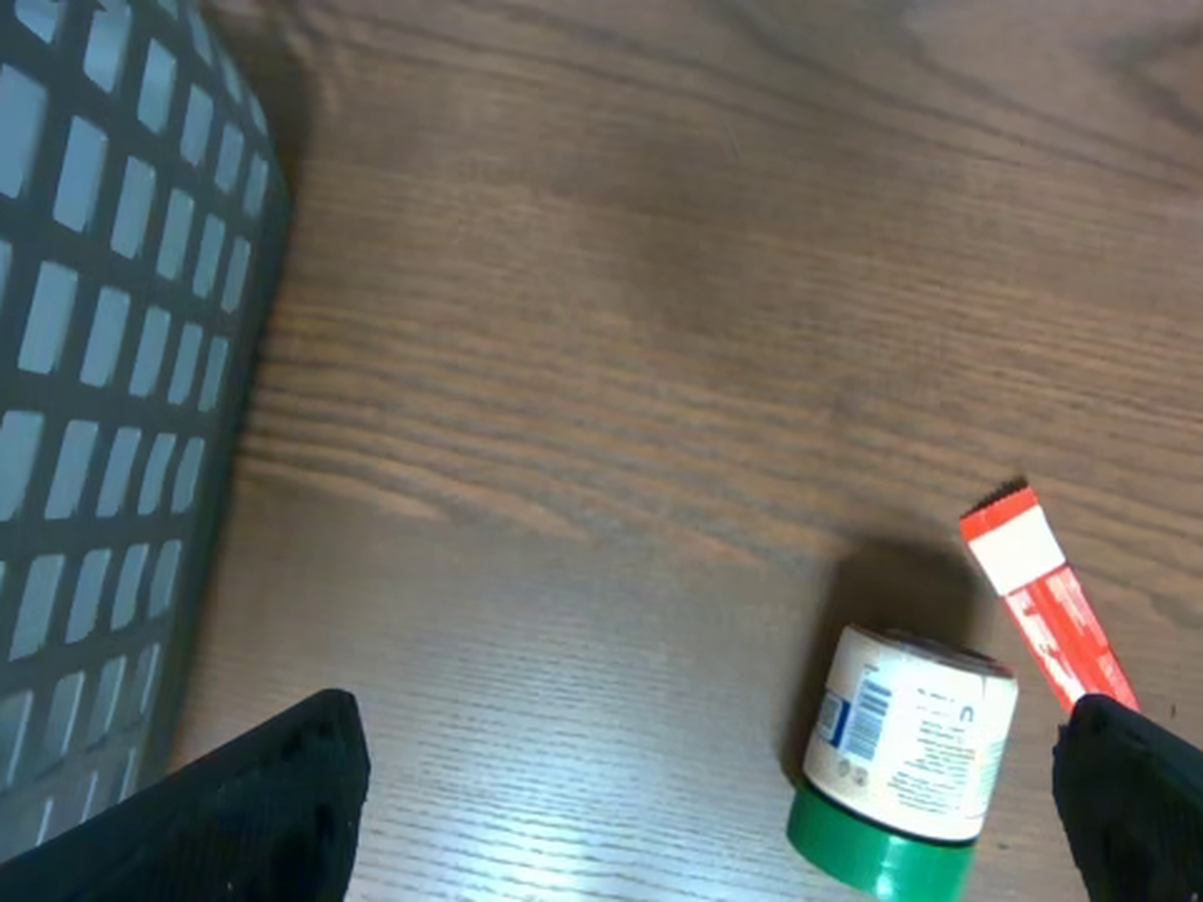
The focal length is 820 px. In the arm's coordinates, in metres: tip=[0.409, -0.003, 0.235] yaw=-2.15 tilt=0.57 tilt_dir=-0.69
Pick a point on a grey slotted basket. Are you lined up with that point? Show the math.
Grey slotted basket: at (93, 189)
Spot straight below the gripper: (661, 596)
Gap right in the picture: about -0.146 m
Gap up in the picture: about 0.109 m
Picture right, in the arm's axes = (cos(yaw), sin(yaw)) = (cos(-2.15), sin(-2.15)) = (-0.547, -0.837)
Picture up, in the arm's axes = (-sin(yaw), cos(yaw)) = (0.837, -0.547)
Move = gap right * picture right + gap up * picture up = -0.146 * (-0.547, -0.837) + 0.109 * (0.837, -0.547) = (0.171, 0.063) m
Target = tip + move = (0.409, -0.003) + (0.171, 0.063) = (0.580, 0.060) m
Length of the move = sqrt(0.171^2 + 0.063^2) = 0.182 m
Lined up (within 0.02 m)? 0.182 >= 0.02, so no
